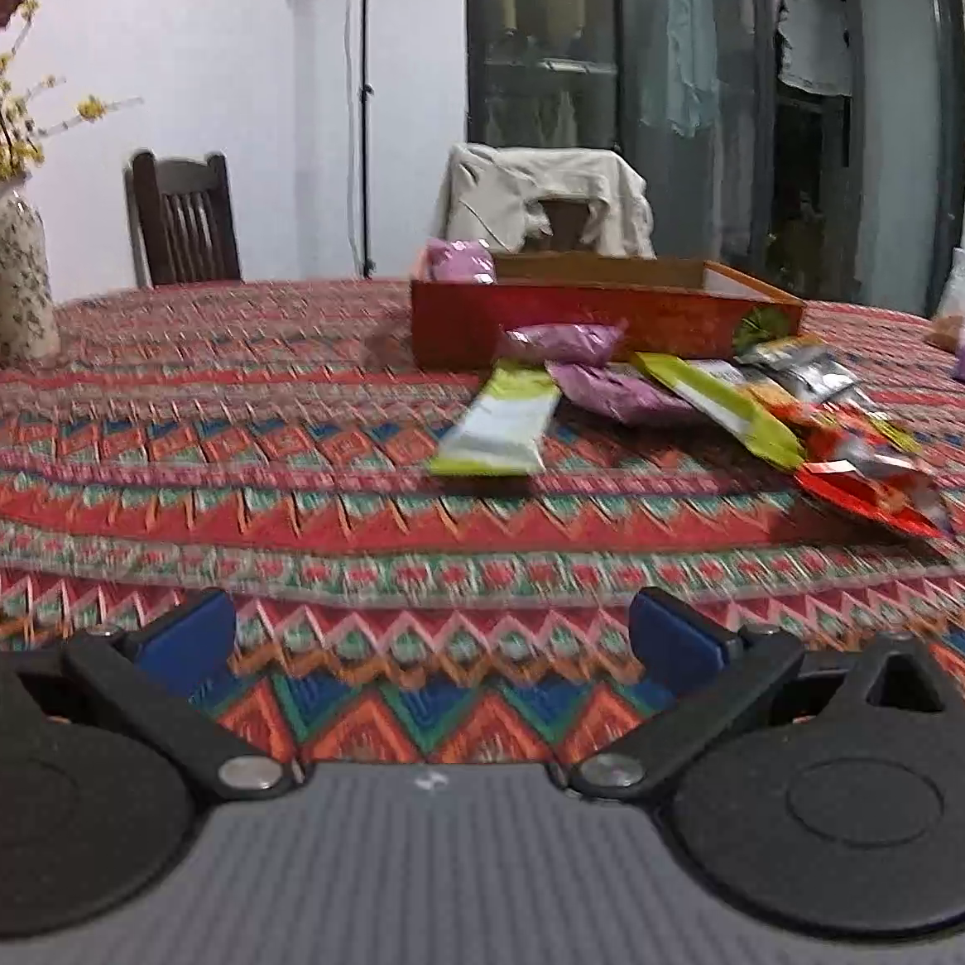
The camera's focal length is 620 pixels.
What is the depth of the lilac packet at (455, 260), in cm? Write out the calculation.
True size ≈ 7.0 cm
Endpoints: (426, 260), (493, 262)
Size in the image = √((493 - 426)² + (262 - 260)²) = 67 px
Distance from the camera = focal length · true size / size in the image = 620 · 7.0 / 67 = 64.8 cm
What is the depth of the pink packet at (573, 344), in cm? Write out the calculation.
True size ≈ 8.0 cm
Endpoints: (499, 342), (617, 346)
Size in the image = √((617 - 499)² + (346 - 342)²) = 118 px
Distance from the camera = focal length · true size / size in the image = 620 · 8.0 / 118 = 42.0 cm
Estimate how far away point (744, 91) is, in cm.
196.3
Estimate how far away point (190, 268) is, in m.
1.11
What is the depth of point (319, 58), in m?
1.80
